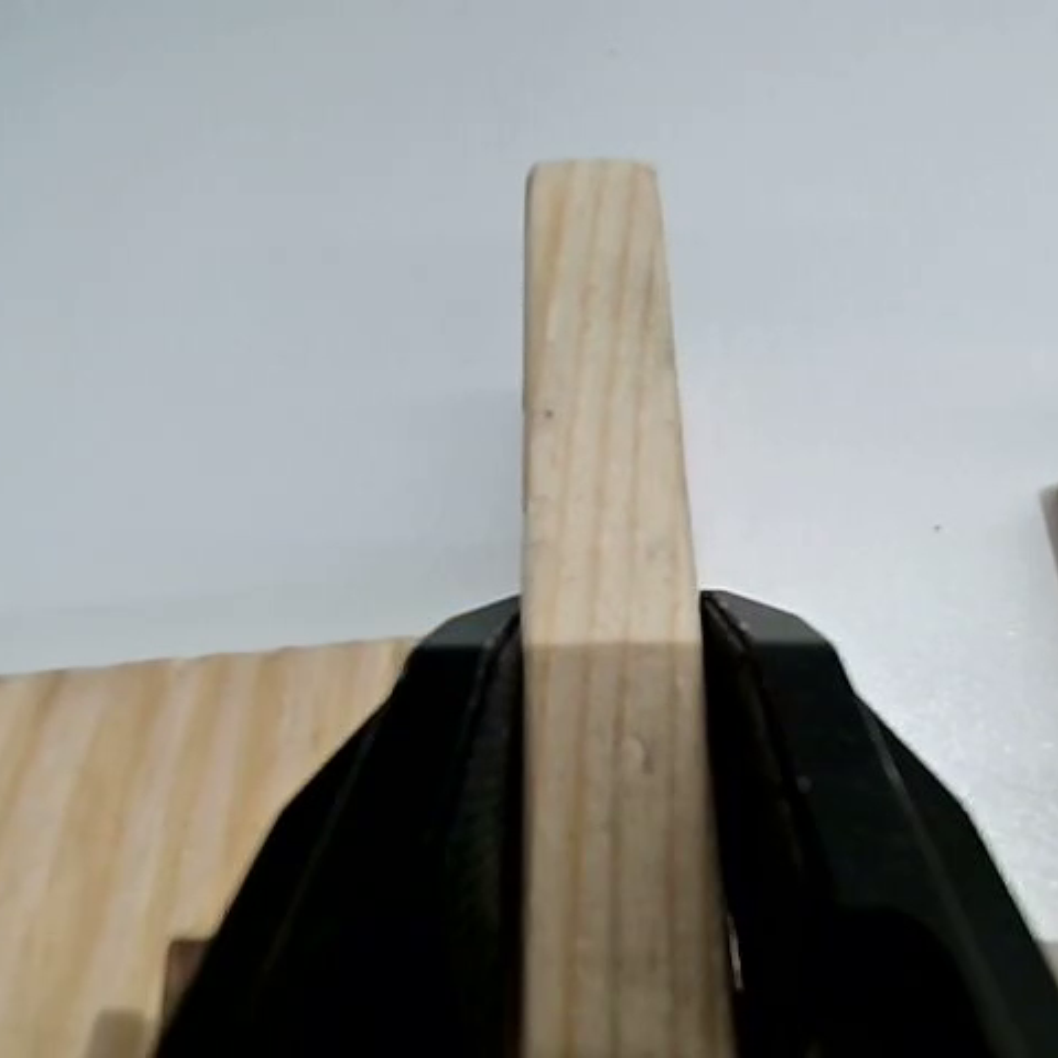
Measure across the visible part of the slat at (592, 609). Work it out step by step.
True size ≈ 2.1 cm
Opposite edges: (523, 609), (697, 609)
Size in pixels = 697 − 523 = 174 px
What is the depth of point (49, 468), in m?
0.133
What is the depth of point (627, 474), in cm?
8.7
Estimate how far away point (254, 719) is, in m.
0.085
